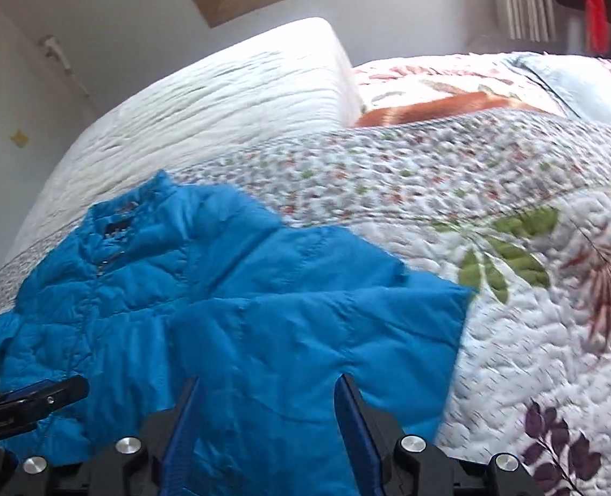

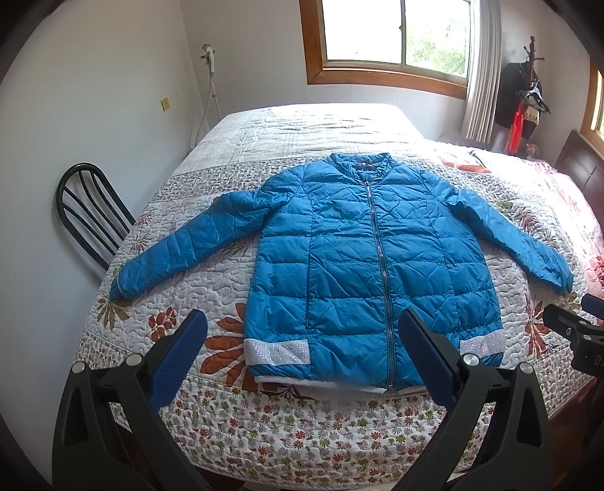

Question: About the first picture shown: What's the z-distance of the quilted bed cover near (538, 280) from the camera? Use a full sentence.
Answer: The camera's distance to the quilted bed cover near (538, 280) comes out to 21.6 cm.

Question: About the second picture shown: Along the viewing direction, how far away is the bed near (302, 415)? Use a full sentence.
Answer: The distance from the camera to the bed near (302, 415) is 26.7 cm.

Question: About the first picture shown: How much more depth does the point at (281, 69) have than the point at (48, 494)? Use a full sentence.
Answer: The range offset of the point at (281, 69) beyond the point at (48, 494) is 54.0 cm.

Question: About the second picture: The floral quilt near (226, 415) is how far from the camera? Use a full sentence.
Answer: The scene depth at the floral quilt near (226, 415) is 26.9 cm.

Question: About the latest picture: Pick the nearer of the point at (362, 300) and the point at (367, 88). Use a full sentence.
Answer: The nearer to the camera, of the point at (362, 300) and the point at (367, 88), is the point at (362, 300).

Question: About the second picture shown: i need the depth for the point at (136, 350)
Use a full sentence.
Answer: The z-distance from the camera to the point at (136, 350) is 33.8 cm.

